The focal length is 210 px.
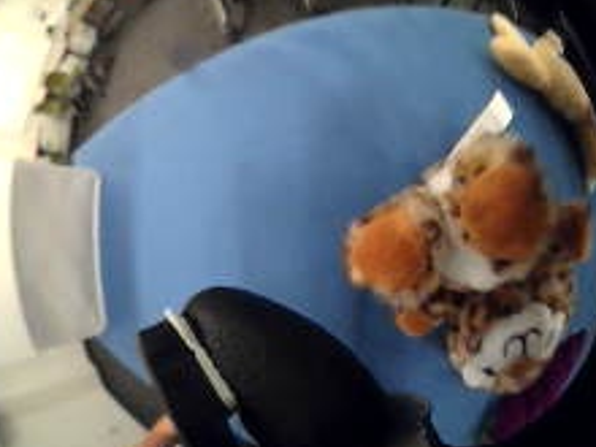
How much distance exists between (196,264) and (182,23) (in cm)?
188.7

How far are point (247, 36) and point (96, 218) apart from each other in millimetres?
1219

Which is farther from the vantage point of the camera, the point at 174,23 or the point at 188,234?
the point at 174,23

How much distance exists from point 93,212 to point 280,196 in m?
0.315

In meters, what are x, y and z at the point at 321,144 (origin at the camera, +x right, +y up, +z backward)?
(0.019, 0.056, -0.151)

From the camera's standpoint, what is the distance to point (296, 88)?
15.2 centimetres

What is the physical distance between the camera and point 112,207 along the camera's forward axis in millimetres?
228

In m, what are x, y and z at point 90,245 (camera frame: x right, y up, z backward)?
(-0.325, -0.051, -0.230)

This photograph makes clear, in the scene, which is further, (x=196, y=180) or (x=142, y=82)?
(x=142, y=82)

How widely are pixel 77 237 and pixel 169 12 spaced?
2.174m

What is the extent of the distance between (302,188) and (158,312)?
22.7cm

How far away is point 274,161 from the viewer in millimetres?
162

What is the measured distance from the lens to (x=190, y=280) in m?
0.193

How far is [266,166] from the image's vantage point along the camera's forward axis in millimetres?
164

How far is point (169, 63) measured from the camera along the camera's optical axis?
1.015m

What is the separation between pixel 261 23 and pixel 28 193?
1321mm

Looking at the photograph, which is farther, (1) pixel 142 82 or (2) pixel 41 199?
(1) pixel 142 82

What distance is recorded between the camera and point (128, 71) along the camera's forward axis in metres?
1.127

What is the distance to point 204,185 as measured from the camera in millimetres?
182

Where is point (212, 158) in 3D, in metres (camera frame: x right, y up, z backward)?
(-0.077, 0.061, -0.178)

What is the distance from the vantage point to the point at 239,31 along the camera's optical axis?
2.878ft
